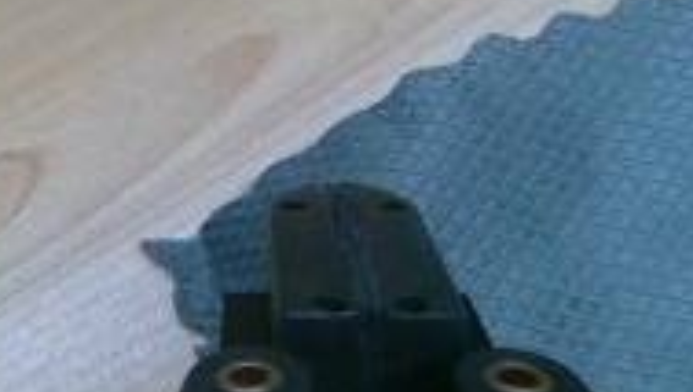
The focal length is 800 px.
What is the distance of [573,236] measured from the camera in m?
0.114

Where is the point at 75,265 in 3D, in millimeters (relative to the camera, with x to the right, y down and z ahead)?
(-48, 12, 135)

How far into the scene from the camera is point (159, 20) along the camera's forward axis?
0.158 m

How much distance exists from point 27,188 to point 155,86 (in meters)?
0.031

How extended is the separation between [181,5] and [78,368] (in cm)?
7.6

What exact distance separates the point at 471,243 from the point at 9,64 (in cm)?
9.9

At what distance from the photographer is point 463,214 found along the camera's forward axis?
4.48 inches

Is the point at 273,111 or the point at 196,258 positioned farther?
the point at 273,111

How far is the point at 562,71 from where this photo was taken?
0.441ft

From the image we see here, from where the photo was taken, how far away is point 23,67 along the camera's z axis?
0.152 meters

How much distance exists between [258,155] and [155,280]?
0.030 metres

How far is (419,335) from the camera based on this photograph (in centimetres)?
7.8

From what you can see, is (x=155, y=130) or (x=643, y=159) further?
(x=155, y=130)

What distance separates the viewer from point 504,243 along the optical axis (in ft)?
0.369

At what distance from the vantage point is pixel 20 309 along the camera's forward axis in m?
0.131

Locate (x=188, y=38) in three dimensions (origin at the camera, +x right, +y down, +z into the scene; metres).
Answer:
(-0.032, -0.031, 0.157)

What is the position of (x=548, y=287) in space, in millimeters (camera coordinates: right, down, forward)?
(26, 12, 110)

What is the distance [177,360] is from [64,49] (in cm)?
6.9

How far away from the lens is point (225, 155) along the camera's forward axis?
0.478 feet
